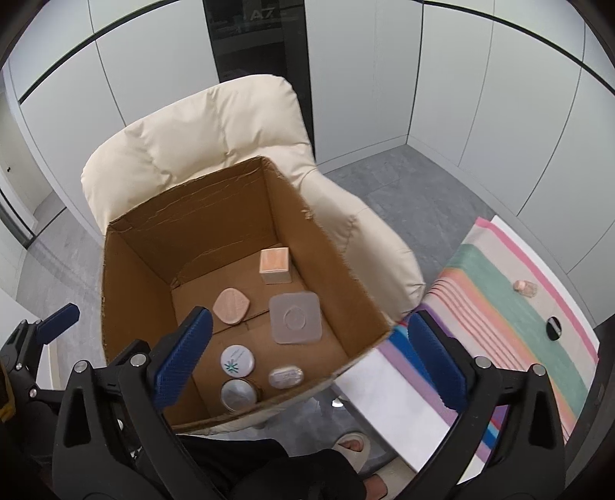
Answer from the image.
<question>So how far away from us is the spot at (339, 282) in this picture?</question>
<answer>9.7 in</answer>
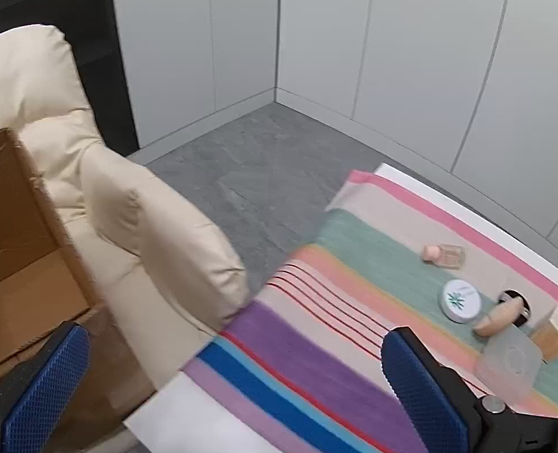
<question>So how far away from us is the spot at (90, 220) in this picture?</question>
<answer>18.7 in</answer>
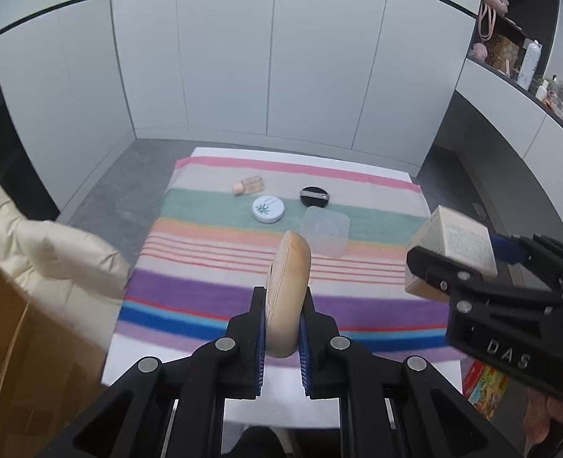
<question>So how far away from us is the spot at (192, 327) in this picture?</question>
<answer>12.2 in</answer>
